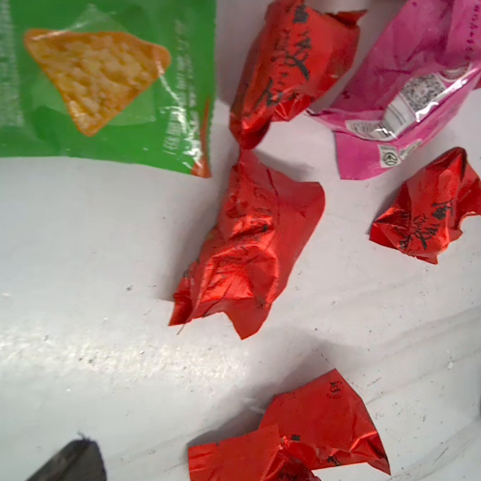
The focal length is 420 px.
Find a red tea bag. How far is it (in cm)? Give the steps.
Location: (443, 194)
Edges: (395, 248), (471, 168)
Span in the image = √((471 - 395)² + (248 - 168)²) = 110 px
Actual span ≈ 6.5 cm
Depth = focal length × actual span / span in the image = 420 × 6.5 / 110 = 24.8 cm
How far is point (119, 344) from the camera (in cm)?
20.4
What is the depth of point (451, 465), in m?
0.412
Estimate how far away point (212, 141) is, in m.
0.203
